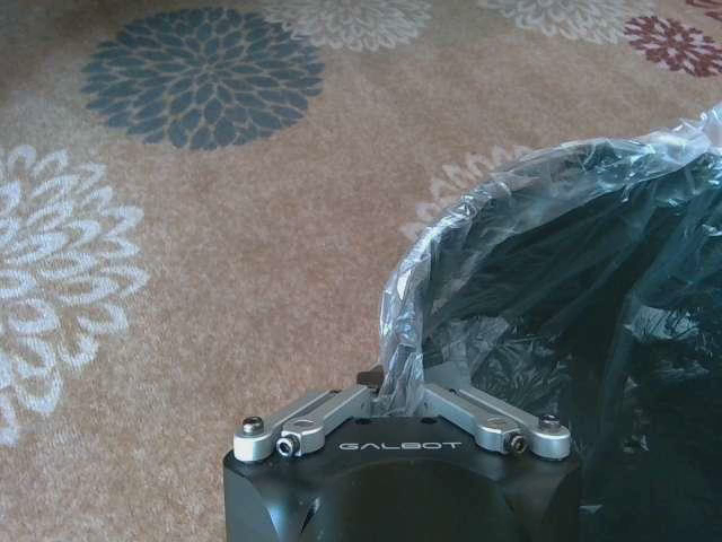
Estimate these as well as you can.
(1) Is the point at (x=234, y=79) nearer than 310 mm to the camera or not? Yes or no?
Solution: no
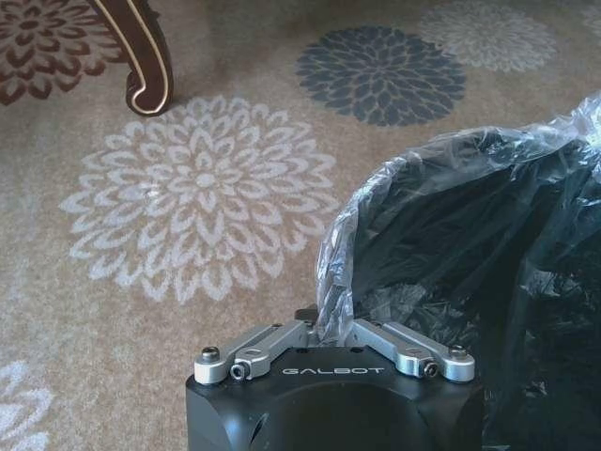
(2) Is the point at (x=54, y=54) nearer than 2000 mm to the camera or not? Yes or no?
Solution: yes
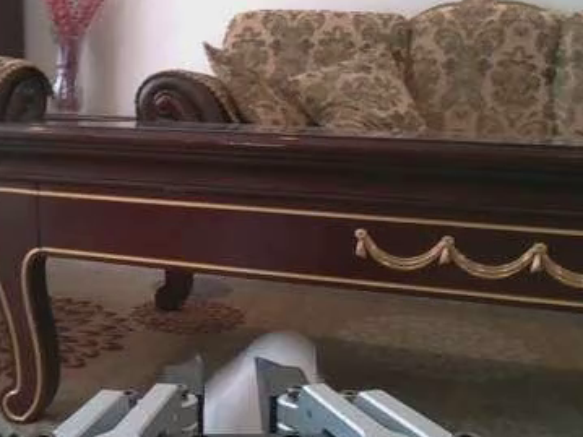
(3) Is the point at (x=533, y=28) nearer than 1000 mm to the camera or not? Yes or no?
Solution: no
